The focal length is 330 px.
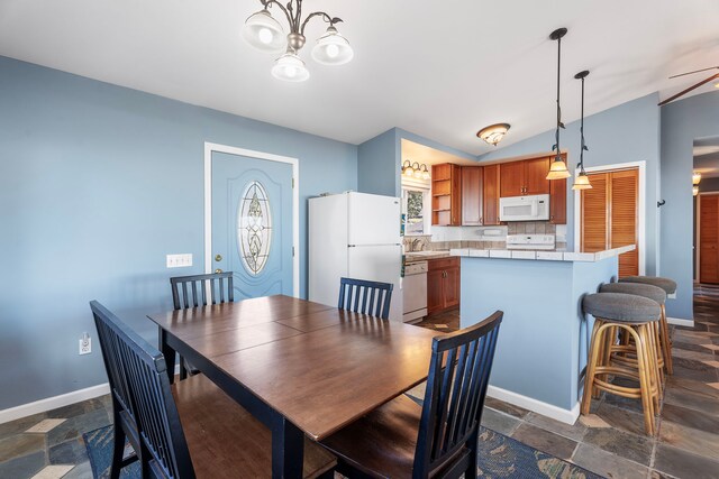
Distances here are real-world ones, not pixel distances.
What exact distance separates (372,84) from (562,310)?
89.6 inches

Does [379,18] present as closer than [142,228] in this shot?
Yes

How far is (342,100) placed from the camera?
120 inches

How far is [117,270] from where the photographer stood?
2.45 meters

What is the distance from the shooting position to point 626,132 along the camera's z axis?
4.04 metres

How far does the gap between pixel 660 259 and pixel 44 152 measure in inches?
250

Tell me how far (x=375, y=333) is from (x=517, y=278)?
124cm

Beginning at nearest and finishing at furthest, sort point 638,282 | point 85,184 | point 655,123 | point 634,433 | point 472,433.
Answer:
point 472,433, point 634,433, point 85,184, point 638,282, point 655,123

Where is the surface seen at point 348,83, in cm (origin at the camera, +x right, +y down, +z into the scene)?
(-9, -132, 279)

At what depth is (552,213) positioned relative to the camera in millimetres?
4699

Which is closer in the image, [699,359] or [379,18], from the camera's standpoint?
[379,18]

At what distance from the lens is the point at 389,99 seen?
3129mm

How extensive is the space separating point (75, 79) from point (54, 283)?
1418 millimetres

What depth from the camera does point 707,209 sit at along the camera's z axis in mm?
6953

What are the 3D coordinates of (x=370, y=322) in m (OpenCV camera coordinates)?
(0.06, 0.44, 1.73)

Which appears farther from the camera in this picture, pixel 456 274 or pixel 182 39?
pixel 456 274

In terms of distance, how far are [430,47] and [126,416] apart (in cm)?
286

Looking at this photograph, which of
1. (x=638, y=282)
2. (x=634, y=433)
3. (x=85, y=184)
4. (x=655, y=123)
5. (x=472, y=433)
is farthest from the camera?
(x=655, y=123)

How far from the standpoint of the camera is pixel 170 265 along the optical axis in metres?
2.70

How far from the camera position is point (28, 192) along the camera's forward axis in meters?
2.12

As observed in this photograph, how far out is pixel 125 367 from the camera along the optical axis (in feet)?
3.60

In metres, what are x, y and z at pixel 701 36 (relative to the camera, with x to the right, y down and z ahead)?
(2.98, -1.77, 2.87)

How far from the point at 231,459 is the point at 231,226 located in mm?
2281
